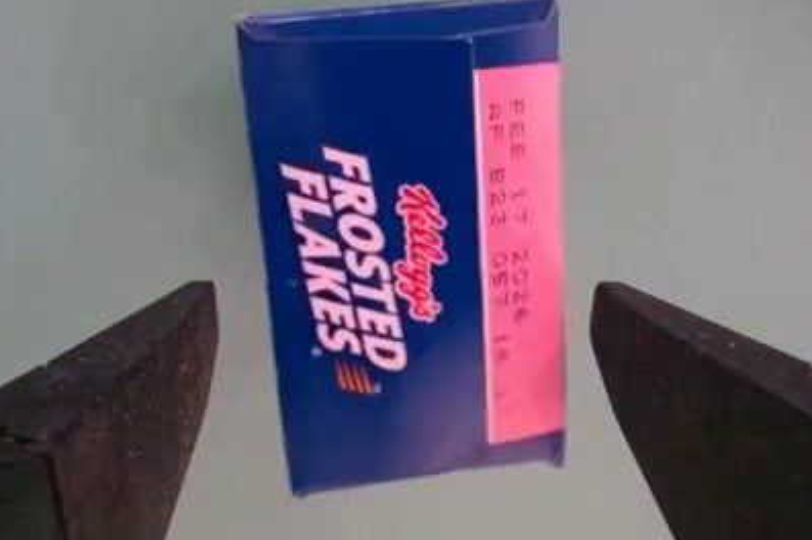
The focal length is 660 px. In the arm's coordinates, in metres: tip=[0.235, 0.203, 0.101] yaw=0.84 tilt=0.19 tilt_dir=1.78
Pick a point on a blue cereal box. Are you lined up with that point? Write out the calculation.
Blue cereal box: at (403, 95)
Where the gripper would land: (408, 310)
Gap right in the image ≈ -0.004 m
Gap up in the image ≈ 0.036 m
Image right, in the arm's axes = (cos(yaw), sin(yaw)) = (cos(0.84), sin(0.84)) = (0.667, 0.745)
Image up, in the arm's axes = (-sin(yaw), cos(yaw)) = (-0.745, 0.667)
Move = gap right * image right + gap up * image up = -0.004 * (0.667, 0.745) + 0.036 * (-0.745, 0.667) = (-0.029, 0.021) m
Target = tip + move = (0.235, 0.203) + (-0.029, 0.021) = (0.206, 0.224) m
Distance to move = sqrt((-0.029)^2 + 0.021^2) = 0.036 m
Lined up (within 0.02 m)? 0.036 >= 0.02, so no
